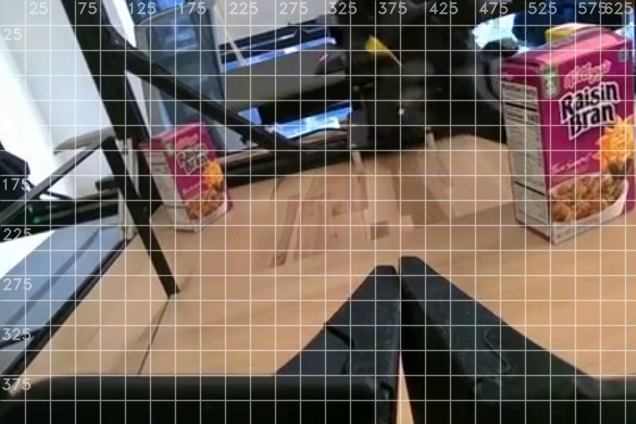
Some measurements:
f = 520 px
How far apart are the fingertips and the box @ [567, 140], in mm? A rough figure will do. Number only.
263
